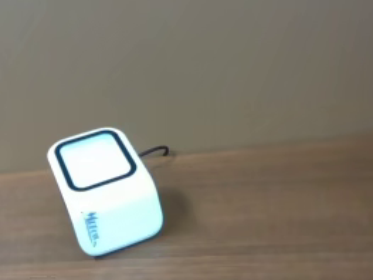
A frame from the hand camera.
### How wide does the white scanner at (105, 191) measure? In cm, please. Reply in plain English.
Edge to edge, the white scanner at (105, 191) spans 8.7 cm.

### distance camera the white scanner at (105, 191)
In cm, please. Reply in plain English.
Relative to the camera, the white scanner at (105, 191) sits at a depth of 44.9 cm.

